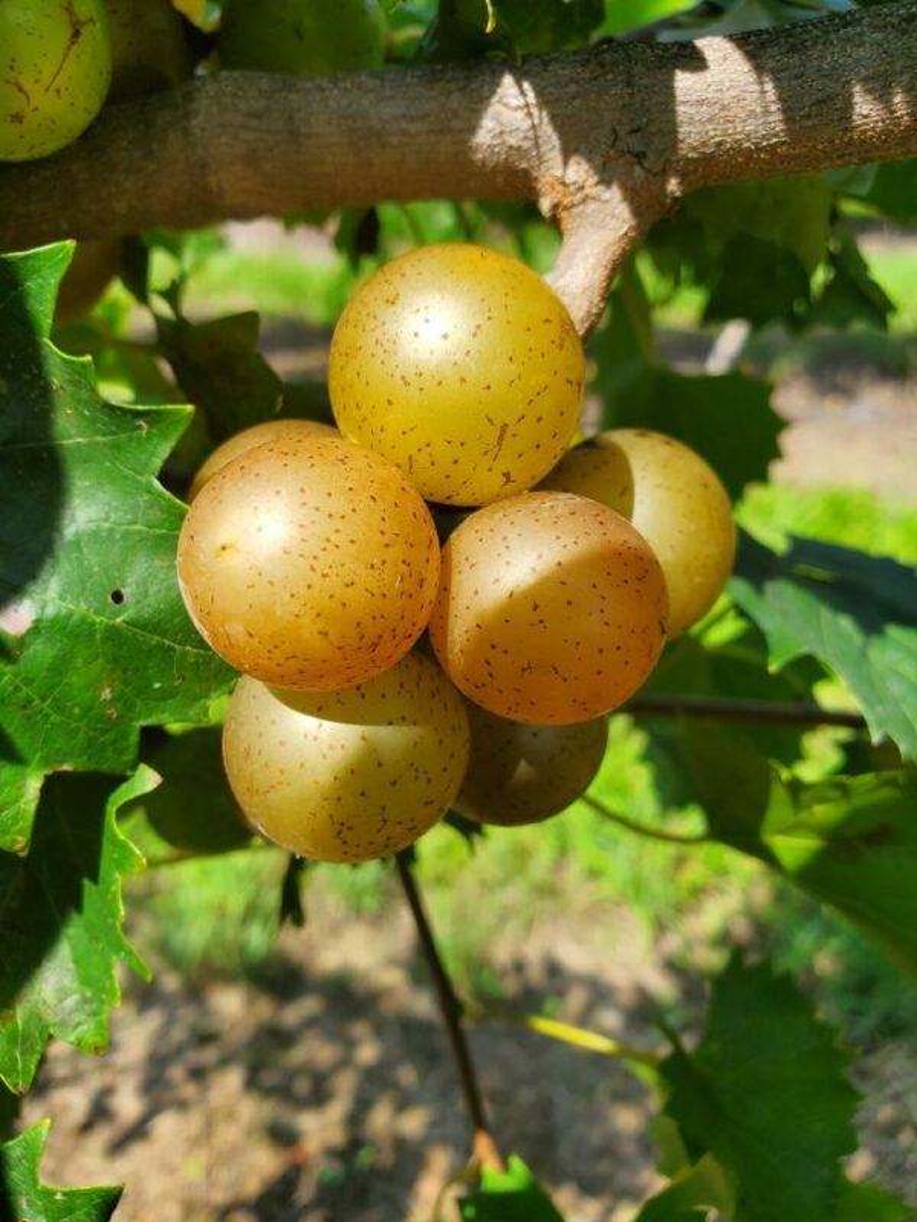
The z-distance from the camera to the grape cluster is 8.0 inches.
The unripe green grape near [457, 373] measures 1.1 inches across.
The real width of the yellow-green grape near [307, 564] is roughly 1.0 inches.
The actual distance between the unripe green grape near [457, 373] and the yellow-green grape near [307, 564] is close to 1.1 inches.
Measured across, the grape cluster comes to 2.5 inches.
